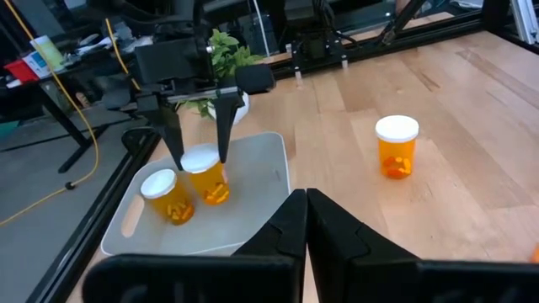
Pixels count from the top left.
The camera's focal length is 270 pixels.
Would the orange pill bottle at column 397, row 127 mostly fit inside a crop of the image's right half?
yes
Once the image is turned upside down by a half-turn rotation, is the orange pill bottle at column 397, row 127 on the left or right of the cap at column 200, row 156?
left
